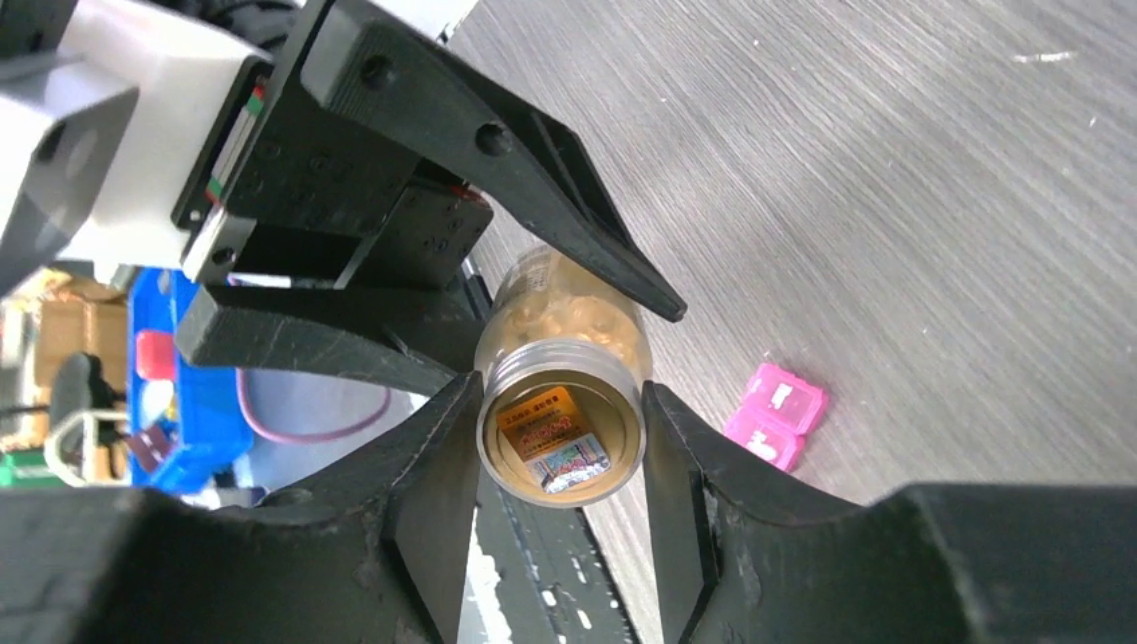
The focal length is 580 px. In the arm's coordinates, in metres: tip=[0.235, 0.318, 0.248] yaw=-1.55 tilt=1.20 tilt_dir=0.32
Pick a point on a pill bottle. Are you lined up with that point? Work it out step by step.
Pill bottle: pixel (562, 358)
Going straight down, the gripper lands at: (560, 389)
Offset right in the picture: about 0.011 m
Offset up in the picture: about 0.006 m
Picture right, in the arm's axes = (cos(yaw), sin(yaw)) = (cos(-1.55), sin(-1.55)) = (0.021, -1.000)
Picture up, in the arm's axes = (-sin(yaw), cos(yaw)) = (1.000, 0.021)
Move = offset right * picture right + offset up * picture up = 0.011 * (0.021, -1.000) + 0.006 * (1.000, 0.021) = (0.006, -0.011) m
Goal = tip + move = (0.235, 0.318) + (0.006, -0.011) = (0.241, 0.307) m
Length of the move = sqrt(0.006^2 + (-0.011)^2) = 0.013 m
Lined up (within 0.02 m)? 0.013 < 0.02, so yes
